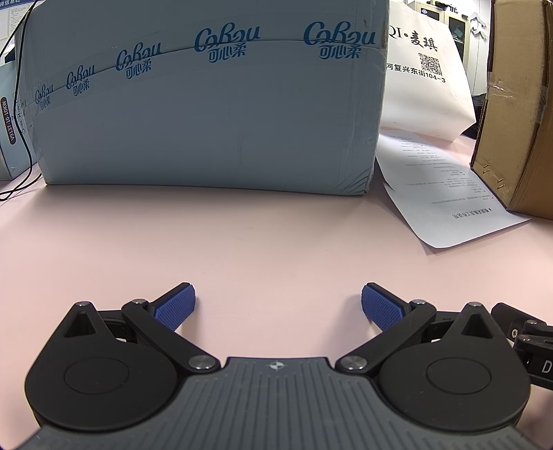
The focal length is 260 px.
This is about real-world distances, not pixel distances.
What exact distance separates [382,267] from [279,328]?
0.09 metres

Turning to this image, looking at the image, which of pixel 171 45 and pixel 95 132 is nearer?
pixel 171 45

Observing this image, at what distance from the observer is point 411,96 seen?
36.1cm

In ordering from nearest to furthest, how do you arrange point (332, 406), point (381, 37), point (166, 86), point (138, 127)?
point (332, 406), point (381, 37), point (166, 86), point (138, 127)

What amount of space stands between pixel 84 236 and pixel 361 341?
0.25 metres

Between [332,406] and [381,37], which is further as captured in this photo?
[381,37]

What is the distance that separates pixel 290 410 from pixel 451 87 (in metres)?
0.53

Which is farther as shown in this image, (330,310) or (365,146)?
(365,146)

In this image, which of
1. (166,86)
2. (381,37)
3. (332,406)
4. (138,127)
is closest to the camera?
(332,406)

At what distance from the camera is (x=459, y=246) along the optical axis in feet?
0.63

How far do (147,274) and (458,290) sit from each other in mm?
230

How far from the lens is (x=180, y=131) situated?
0.22m

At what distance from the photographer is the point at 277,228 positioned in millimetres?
213

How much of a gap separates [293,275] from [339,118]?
131 millimetres

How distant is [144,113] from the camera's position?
0.21m

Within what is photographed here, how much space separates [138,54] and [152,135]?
0.09m

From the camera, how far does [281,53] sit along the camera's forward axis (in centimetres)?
17.0

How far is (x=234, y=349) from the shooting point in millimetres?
130

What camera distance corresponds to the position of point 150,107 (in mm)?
208

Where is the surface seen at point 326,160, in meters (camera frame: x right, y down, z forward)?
(0.043, -0.060, 0.225)

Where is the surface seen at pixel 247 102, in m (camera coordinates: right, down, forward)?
(-0.025, -0.105, 0.199)

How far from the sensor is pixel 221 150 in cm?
23.2

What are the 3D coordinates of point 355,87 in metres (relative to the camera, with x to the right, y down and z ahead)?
(0.062, -0.112, 0.179)
